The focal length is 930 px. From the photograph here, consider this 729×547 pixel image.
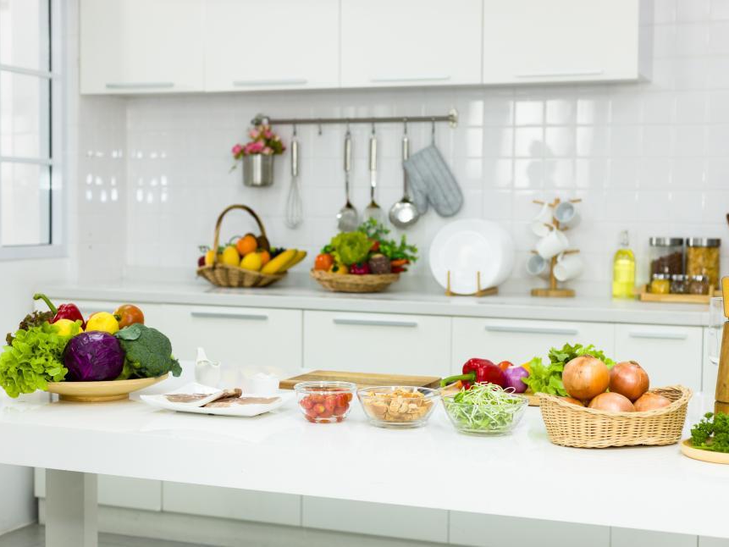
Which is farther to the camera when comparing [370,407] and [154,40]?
[154,40]

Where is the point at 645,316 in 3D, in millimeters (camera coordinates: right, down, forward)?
(983, 150, 3253)

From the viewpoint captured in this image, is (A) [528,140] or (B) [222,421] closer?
(B) [222,421]

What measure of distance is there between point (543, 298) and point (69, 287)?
1992mm

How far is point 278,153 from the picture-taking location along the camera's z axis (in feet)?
14.4

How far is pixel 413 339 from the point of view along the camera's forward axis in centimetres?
353

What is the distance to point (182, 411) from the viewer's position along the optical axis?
1.86 m

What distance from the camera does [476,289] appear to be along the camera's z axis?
3899 mm

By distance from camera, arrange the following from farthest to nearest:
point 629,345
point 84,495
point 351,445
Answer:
point 629,345
point 84,495
point 351,445

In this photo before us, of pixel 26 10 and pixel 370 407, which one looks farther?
pixel 26 10

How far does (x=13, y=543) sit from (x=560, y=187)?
269cm

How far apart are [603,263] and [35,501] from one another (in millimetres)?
2620

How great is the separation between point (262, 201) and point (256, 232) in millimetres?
153

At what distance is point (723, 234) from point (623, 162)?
502 mm

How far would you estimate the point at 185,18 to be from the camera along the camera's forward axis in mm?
4151

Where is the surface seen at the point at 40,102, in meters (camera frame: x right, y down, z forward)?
(-1.43, -0.76, 4.16)

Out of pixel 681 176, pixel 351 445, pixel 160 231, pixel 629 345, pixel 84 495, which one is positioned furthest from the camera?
pixel 160 231

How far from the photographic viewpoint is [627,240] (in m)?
3.88

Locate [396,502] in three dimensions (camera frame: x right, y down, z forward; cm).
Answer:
(5, 36, 149)

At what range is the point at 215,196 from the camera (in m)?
4.56

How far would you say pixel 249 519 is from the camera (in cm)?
364

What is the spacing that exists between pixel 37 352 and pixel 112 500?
2.12 meters

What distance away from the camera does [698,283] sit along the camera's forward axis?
366cm
